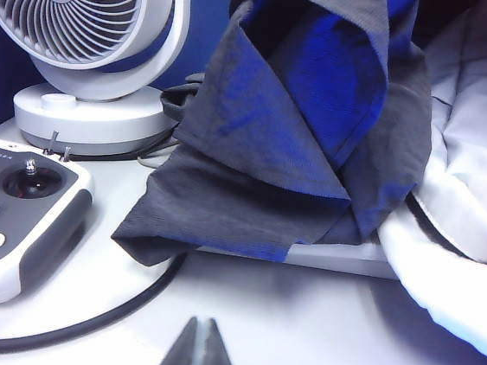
Which way does the remote controller located at (9,209) need to move, left or right, to be horizontally centred in the photo? Right.
Relative to where the white fan located at (86,28) is, is the gray clothes located at (304,131) closer to the lens or farther from it? Closer.
In this image, would the gray clothes located at (304,131) be right or left of the white fan located at (86,28)? Right.
To land on the white fan located at (86,28), should the remote controller located at (9,209) move up or down on screen? Up.
The white fan located at (86,28) is fixed. To meet it, should the remote controller located at (9,209) go farther from the camera or closer to the camera? Reply with one of those two words. Farther.
If you start at the gray clothes located at (304,131) and move toward the white fan located at (86,28) in the picture, do you go down or up? Up.
